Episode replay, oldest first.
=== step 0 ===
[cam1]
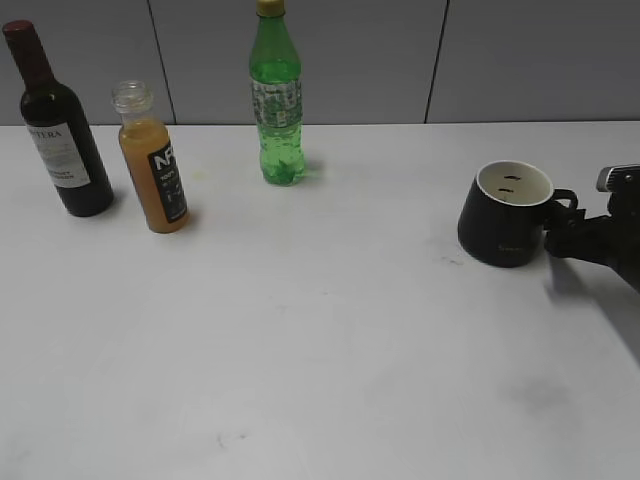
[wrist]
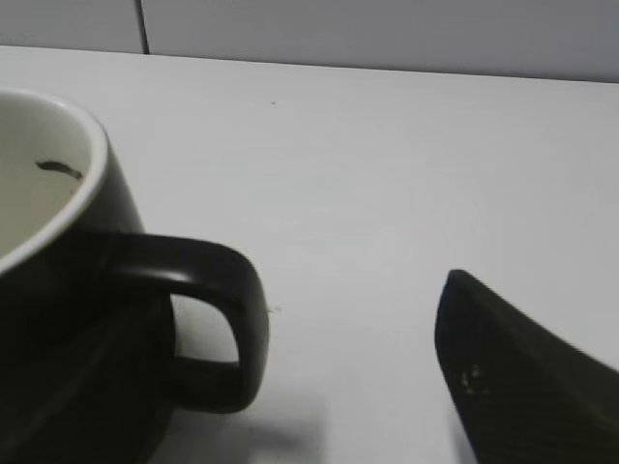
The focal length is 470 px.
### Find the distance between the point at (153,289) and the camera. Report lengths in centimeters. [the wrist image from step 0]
9.9 centimeters

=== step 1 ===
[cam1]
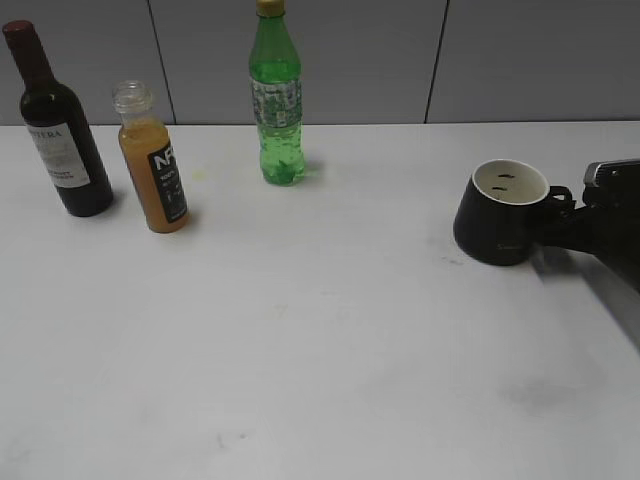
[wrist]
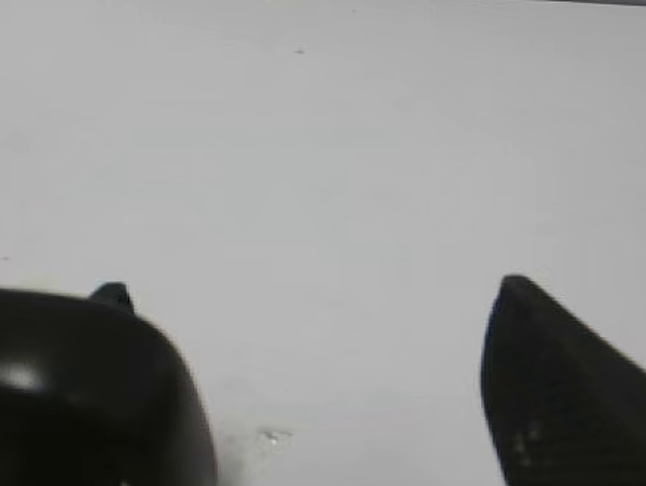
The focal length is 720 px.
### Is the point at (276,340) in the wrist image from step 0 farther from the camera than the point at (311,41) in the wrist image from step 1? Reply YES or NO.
NO

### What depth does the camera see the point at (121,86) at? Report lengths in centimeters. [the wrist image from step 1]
24.6 centimeters

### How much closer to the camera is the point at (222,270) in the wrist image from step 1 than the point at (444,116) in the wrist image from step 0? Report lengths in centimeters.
11.3 centimeters

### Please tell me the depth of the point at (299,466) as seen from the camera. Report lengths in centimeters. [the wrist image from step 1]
14.7 centimeters

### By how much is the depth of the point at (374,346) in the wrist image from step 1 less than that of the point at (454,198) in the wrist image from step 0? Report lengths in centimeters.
7.0 centimeters

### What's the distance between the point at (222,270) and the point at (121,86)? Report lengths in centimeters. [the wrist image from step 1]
9.7 centimeters

